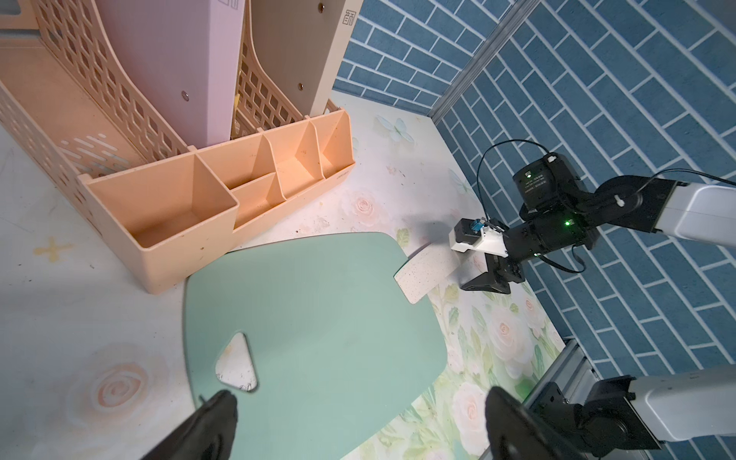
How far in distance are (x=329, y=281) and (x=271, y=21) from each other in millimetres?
315

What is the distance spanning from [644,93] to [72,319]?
3.044 feet

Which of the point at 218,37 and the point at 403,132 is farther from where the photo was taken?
the point at 403,132

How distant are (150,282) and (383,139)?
522mm

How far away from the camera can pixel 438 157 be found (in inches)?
28.46

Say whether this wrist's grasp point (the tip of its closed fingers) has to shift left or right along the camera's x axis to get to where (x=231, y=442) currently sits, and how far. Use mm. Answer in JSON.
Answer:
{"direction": "left", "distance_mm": 45}

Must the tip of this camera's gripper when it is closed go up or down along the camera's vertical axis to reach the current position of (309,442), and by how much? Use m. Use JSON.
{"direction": "down", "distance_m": 0.143}

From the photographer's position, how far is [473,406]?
15.71 inches

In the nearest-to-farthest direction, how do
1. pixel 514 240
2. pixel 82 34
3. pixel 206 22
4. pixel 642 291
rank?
pixel 206 22 < pixel 82 34 < pixel 514 240 < pixel 642 291

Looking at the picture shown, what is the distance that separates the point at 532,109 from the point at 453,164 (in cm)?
22.2

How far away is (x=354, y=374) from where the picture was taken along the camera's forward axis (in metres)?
0.32

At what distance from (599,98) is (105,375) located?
35.87 inches

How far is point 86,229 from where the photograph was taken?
0.25 m

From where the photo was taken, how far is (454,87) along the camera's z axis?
2.581 feet

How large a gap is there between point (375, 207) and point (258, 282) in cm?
25.2

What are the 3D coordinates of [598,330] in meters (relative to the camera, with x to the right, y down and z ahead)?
(0.566, 0.192, 0.611)

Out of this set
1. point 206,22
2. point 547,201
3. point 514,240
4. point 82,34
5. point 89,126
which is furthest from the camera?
point 514,240

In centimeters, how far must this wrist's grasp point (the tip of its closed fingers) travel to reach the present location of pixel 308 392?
22.8

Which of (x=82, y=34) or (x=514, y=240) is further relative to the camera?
(x=514, y=240)

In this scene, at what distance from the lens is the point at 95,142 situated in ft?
0.94

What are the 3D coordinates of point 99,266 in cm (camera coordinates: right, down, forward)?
(-24.9, 2.0, 24.4)

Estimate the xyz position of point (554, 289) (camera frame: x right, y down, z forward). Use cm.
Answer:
(50.2, 11.3, 66.9)

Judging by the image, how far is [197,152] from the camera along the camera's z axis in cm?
24.1

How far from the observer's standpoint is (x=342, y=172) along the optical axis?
1.379ft

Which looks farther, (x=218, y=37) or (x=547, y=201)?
(x=547, y=201)

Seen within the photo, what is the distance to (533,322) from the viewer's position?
60.3 cm

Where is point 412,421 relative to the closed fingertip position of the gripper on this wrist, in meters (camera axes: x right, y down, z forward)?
(0.068, 0.168, 0.242)
